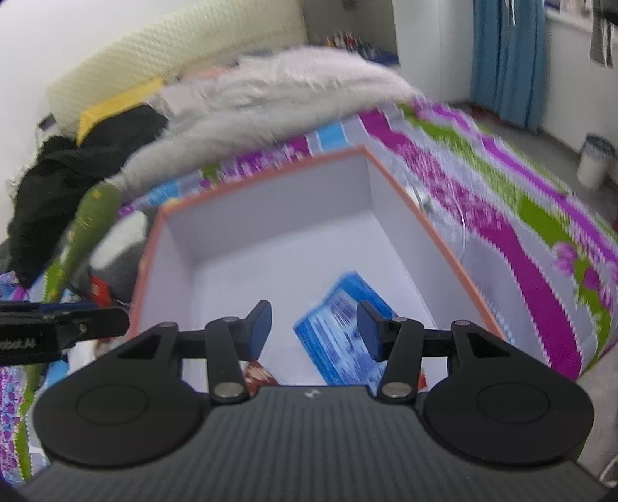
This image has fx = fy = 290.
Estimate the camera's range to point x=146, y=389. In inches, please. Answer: 2.0 in
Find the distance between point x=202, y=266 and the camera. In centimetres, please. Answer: 44.0 cm
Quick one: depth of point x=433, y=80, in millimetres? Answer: 1660 mm
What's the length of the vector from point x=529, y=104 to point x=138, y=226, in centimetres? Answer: 226.1 cm
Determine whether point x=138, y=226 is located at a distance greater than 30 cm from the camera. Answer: yes
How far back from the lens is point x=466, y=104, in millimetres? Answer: 1886 mm
